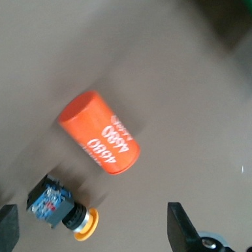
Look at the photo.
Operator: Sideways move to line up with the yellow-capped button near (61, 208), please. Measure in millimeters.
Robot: 42 mm left
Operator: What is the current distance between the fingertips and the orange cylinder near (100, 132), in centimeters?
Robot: 9 cm
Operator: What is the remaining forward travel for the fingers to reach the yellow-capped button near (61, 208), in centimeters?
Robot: 10 cm
